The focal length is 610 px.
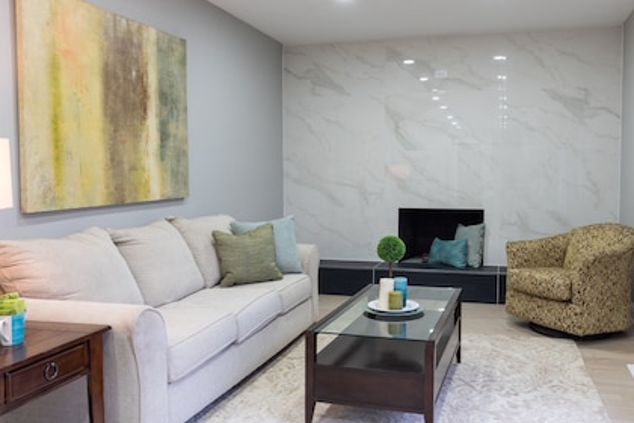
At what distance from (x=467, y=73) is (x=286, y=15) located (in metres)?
1.82

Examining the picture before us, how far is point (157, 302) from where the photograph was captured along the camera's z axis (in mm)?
3440

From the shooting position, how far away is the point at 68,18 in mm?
3437

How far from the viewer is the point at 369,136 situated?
6.23m

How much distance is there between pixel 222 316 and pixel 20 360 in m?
1.25

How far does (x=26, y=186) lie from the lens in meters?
3.17

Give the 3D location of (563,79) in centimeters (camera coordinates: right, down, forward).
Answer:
(229, -122, 558)

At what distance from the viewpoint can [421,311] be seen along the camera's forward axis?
318cm

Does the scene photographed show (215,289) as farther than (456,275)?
No

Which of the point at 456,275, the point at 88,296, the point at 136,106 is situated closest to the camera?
the point at 88,296

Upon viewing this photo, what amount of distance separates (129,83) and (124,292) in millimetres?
1459

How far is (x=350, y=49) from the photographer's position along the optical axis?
20.4 feet

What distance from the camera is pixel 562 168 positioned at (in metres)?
5.63

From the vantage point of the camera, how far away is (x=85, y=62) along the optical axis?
357 cm

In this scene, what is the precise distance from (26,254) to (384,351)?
1690 millimetres

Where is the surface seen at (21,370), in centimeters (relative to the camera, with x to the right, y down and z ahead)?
(-93, 51, 200)

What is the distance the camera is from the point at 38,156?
127 inches

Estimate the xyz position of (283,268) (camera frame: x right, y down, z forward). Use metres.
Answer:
(-0.24, 0.40, 4.35)

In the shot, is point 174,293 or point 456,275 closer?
point 174,293

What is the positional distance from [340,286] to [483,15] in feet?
9.03

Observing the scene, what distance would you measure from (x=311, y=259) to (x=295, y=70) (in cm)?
259

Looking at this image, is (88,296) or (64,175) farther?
(64,175)

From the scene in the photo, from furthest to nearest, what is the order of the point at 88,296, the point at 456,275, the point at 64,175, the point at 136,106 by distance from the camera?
the point at 456,275 > the point at 136,106 > the point at 64,175 > the point at 88,296
